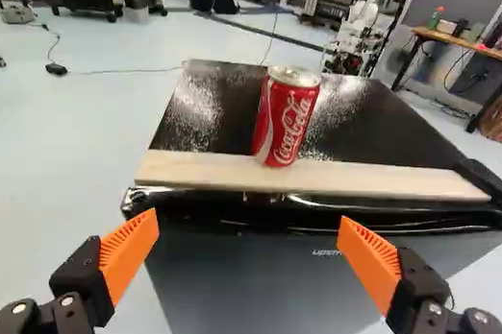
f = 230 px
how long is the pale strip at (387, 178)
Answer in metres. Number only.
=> 0.427
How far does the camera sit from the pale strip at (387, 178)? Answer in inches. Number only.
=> 11.4
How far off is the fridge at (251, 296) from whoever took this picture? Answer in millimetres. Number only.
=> 360
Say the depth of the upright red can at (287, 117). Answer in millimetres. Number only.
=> 234
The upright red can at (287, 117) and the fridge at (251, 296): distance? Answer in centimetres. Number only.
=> 28.4
